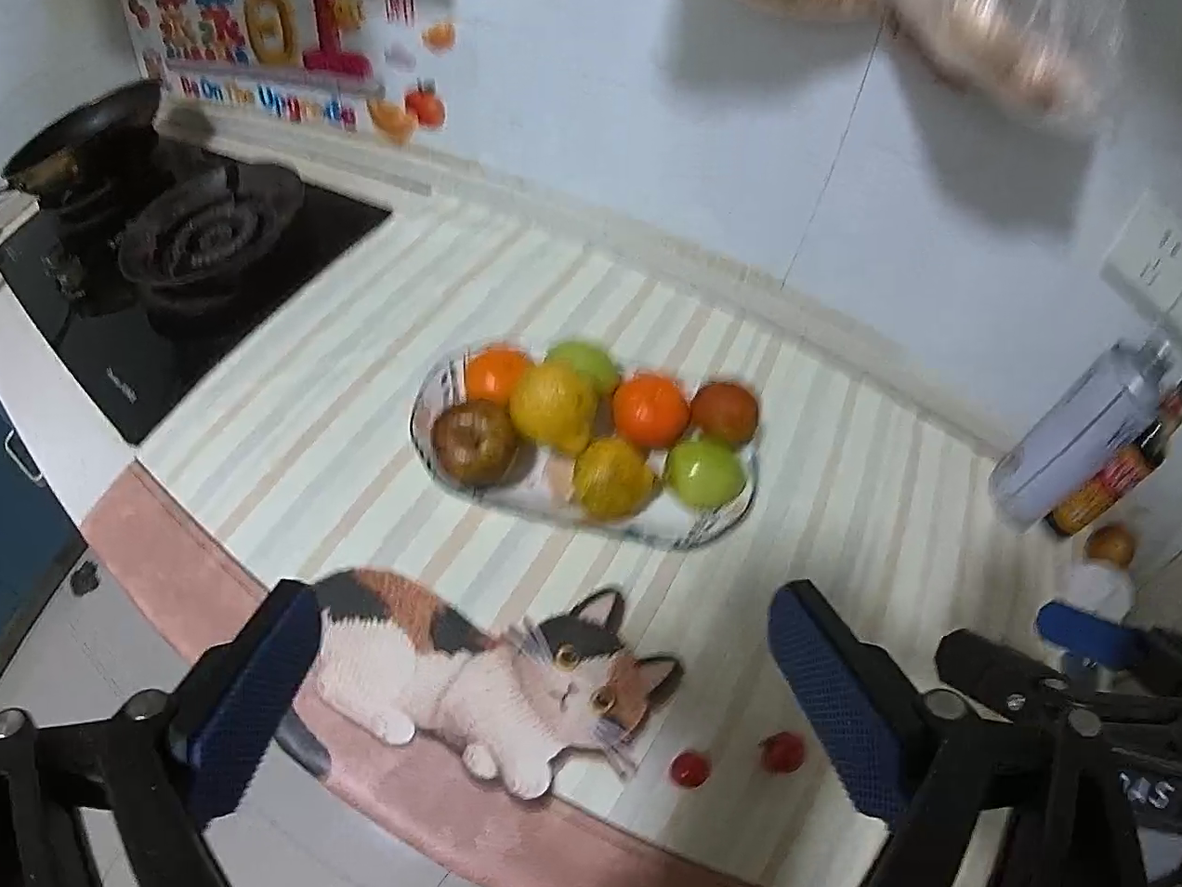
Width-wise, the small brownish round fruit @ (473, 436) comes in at 5.7 centimetres.
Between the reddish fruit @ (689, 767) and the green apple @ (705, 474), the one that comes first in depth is the reddish fruit.
